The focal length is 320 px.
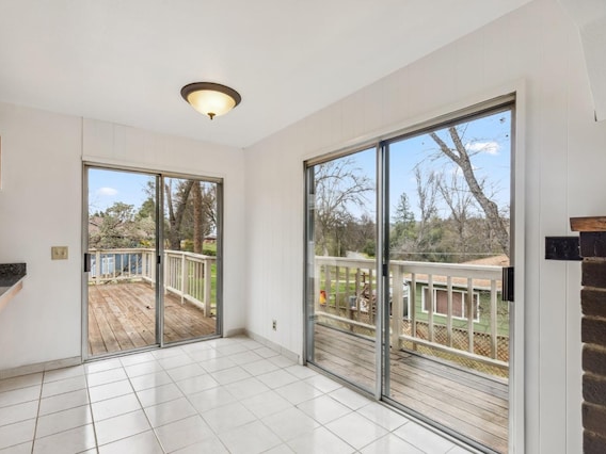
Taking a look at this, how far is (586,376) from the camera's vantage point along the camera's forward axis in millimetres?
1358

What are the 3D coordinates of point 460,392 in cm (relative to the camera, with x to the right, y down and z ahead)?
(114, 121, 238)

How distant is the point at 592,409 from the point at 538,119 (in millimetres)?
1321

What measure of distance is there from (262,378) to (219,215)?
2078mm

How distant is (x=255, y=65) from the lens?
2.24m

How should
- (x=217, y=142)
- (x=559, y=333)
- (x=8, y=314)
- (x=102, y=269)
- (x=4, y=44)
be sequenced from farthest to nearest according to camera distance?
(x=217, y=142) → (x=102, y=269) → (x=8, y=314) → (x=4, y=44) → (x=559, y=333)

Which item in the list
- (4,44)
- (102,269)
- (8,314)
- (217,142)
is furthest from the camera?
(217,142)

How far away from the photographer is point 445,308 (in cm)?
258

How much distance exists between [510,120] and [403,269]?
1189mm

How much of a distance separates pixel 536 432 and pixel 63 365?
12.2 feet

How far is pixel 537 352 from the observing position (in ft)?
5.43

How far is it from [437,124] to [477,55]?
418 mm

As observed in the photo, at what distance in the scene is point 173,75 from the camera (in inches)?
91.9

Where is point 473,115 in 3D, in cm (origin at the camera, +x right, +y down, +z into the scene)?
(103, -68, 198)

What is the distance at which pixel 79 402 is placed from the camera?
235 cm

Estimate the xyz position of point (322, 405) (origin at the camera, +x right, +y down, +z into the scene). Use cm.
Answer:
(14, 136, 242)

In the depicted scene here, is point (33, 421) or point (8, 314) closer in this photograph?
point (33, 421)

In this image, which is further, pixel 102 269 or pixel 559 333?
pixel 102 269

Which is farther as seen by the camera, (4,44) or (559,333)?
(4,44)

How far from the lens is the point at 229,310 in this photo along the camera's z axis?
4.04 m

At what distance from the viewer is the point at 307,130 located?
10.4 feet

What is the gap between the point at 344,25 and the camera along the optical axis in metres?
1.85

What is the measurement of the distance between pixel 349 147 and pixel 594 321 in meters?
1.93
